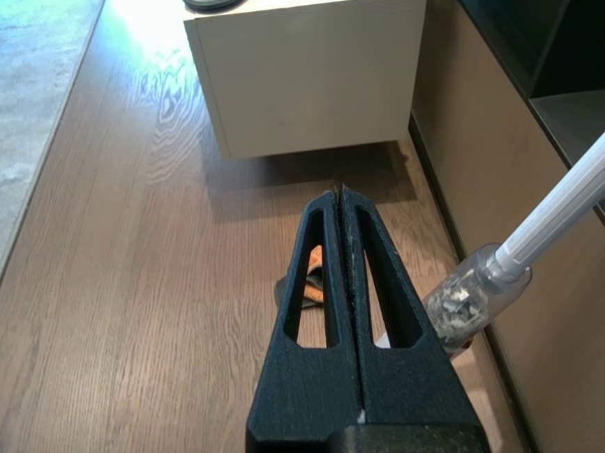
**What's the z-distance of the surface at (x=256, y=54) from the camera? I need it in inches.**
28.5

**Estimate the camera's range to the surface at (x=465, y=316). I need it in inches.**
18.9

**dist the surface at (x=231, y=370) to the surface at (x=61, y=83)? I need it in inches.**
40.8

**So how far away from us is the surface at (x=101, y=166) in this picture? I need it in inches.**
42.0

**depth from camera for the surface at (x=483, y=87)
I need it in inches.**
25.7

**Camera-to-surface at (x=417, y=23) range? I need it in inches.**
28.1

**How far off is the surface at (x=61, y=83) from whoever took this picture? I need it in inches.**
50.6

